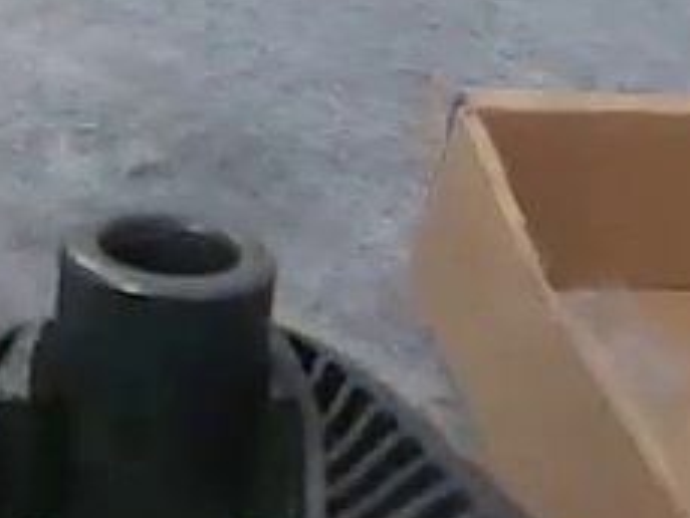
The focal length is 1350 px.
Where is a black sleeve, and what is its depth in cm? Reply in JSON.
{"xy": [155, 465], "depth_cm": 11.1}
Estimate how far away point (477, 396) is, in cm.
21.5
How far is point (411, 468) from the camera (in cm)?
10.1
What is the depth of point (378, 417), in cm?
10.9
